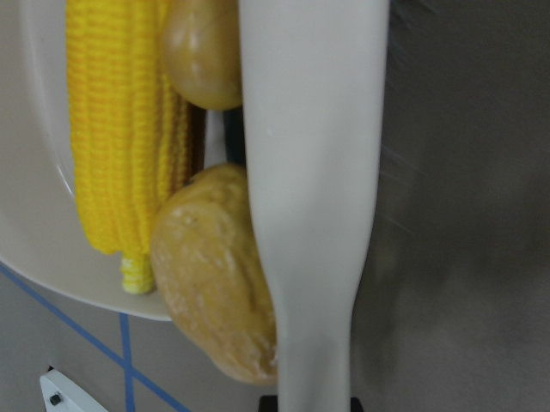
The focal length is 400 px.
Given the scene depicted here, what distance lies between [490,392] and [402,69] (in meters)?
0.126

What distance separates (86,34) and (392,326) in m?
0.158

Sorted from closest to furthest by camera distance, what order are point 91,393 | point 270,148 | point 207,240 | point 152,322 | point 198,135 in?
point 270,148, point 207,240, point 198,135, point 152,322, point 91,393

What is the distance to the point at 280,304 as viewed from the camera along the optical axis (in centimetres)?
11.2

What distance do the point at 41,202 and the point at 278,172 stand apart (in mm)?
201

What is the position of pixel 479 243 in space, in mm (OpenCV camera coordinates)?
(70, 13, 137)

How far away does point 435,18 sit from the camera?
12.3 centimetres

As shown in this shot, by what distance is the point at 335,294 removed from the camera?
0.358 ft

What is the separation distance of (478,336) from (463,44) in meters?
0.104

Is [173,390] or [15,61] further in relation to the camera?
[173,390]

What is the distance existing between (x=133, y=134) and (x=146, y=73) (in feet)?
0.069

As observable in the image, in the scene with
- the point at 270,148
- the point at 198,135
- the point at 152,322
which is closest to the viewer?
the point at 270,148

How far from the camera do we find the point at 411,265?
154 millimetres

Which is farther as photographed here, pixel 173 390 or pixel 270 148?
pixel 173 390

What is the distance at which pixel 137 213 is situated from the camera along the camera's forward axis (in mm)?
149

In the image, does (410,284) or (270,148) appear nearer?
(270,148)

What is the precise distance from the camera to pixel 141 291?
0.182 meters

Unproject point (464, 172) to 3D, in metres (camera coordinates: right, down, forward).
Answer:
(0.063, -0.011, 0.132)

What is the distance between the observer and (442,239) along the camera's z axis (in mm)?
144

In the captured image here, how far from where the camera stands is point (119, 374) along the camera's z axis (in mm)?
336

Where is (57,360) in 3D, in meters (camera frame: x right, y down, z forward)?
(-0.226, 0.161, 0.410)

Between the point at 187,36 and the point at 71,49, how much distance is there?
47 millimetres

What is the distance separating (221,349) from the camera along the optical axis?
13.1 cm
